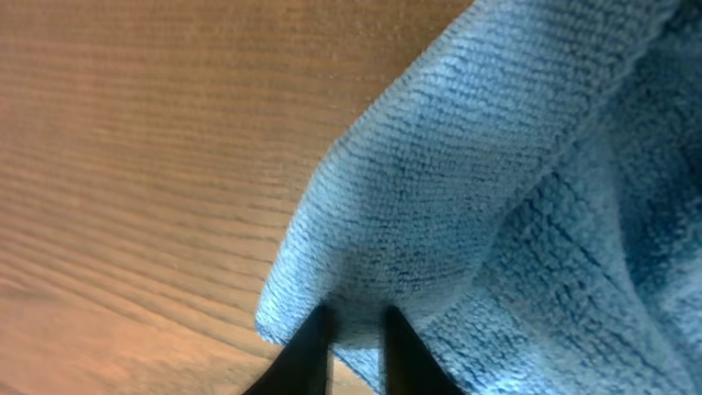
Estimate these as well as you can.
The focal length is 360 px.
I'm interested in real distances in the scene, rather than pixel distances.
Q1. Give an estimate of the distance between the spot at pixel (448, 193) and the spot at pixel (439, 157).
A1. 0.9 centimeters

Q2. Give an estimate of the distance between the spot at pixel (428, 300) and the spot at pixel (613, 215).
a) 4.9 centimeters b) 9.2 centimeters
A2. a) 4.9 centimeters

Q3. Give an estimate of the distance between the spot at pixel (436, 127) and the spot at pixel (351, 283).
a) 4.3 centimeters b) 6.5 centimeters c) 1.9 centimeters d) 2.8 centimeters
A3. a) 4.3 centimeters

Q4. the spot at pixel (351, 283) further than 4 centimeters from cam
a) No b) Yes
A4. b) Yes

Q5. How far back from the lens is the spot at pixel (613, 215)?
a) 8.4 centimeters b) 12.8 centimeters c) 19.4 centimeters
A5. a) 8.4 centimeters

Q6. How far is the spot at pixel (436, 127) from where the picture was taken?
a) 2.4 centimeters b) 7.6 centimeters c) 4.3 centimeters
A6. b) 7.6 centimeters

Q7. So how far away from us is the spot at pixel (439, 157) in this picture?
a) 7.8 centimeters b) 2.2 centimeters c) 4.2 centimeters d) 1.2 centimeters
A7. a) 7.8 centimeters

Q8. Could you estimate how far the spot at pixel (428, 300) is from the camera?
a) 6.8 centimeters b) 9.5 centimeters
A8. b) 9.5 centimeters

